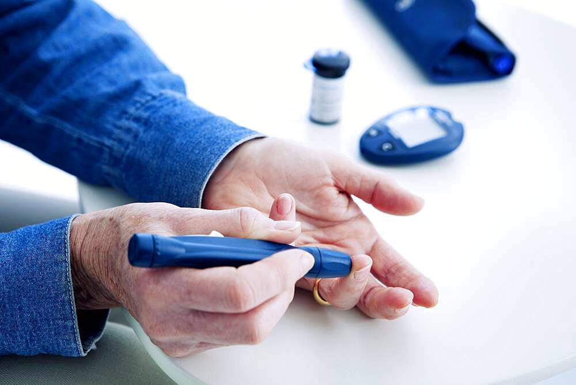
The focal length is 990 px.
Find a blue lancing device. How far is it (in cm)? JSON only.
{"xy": [224, 254], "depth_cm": 44.9}
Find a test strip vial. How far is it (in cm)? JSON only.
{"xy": [328, 85], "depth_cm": 64.1}
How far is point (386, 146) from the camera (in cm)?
62.2
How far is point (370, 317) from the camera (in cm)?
51.4
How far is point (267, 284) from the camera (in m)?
0.447
